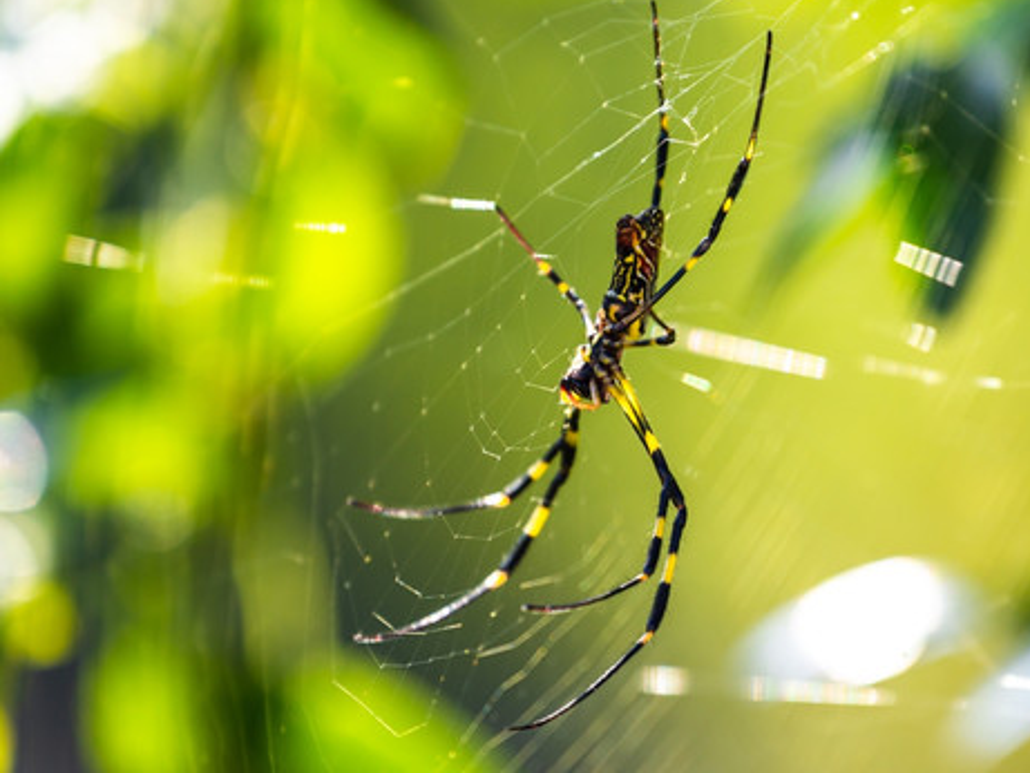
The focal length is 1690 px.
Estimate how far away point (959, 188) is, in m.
0.114
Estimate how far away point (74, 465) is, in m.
0.142
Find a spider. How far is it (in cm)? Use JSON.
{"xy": [597, 389], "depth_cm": 18.1}
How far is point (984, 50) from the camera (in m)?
0.114
